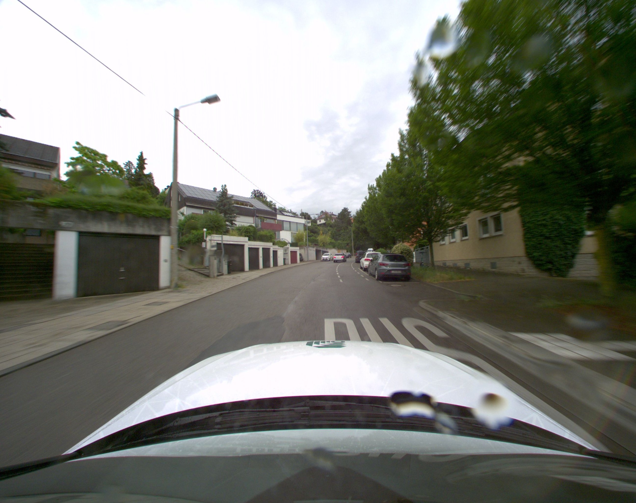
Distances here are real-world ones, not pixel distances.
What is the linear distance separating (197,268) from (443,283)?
1587 cm

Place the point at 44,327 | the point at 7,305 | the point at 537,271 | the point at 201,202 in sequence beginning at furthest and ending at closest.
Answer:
the point at 201,202
the point at 537,271
the point at 7,305
the point at 44,327

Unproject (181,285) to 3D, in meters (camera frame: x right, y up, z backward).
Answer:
(-6.21, -1.54, -10.50)

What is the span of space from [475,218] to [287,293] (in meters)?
12.8

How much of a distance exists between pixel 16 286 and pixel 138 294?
14.6 feet

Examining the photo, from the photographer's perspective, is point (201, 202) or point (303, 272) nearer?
point (303, 272)

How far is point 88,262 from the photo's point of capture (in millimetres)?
8809

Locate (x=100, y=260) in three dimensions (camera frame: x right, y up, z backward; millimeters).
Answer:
(-8402, -400, -9025)

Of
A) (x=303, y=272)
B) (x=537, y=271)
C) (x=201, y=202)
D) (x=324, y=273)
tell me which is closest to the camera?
(x=537, y=271)

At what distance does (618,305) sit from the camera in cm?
490

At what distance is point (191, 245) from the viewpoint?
64.6 ft

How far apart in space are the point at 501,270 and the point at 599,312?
29.2 ft

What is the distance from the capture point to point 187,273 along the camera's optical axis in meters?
15.3

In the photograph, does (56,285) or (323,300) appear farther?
(56,285)

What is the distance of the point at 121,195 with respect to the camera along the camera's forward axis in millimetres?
13237

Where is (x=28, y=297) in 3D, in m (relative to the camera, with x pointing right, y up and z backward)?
(-10.75, -1.70, -8.69)

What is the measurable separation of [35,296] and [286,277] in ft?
33.6

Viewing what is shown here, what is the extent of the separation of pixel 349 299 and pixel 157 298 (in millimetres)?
6374

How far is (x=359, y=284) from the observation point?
36.6 ft

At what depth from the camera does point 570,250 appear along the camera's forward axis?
10805 millimetres

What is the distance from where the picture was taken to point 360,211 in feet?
117

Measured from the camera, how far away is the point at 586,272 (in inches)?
428

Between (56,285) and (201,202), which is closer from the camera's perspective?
(56,285)
